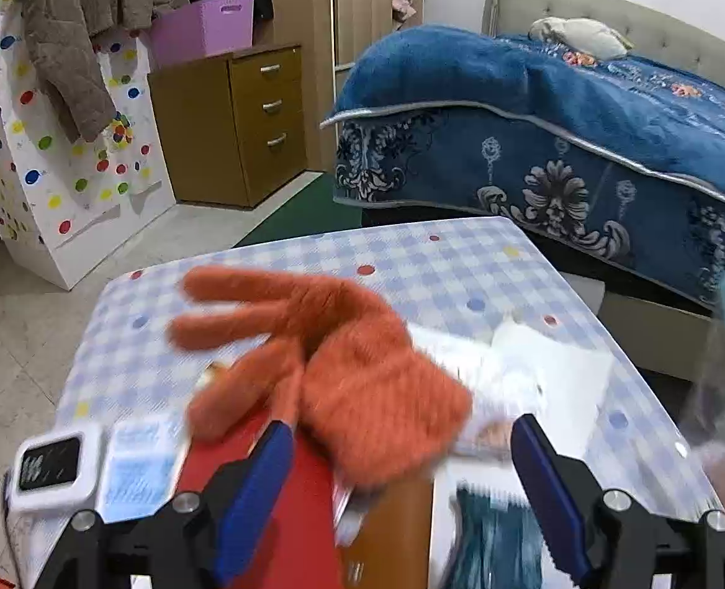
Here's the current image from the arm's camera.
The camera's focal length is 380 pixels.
Not the pixel distance, the real one: how far is point (347, 87) from point (115, 427)? A rough figure will do. -> 42 cm
Give me the depth of point (572, 490). A rough figure will do. -> 7 cm
Which is at less depth: point (414, 190) or point (277, 108)? -> point (414, 190)
Between point (91, 218) and point (572, 490), what's the distance? A rough figure will do. -> 153 cm
How far back from the lens is point (528, 36)? A rough figure will do. -> 164 cm
Work out how far point (115, 427) is from the camera's viewpoint. A rough figure will do. -> 17 cm
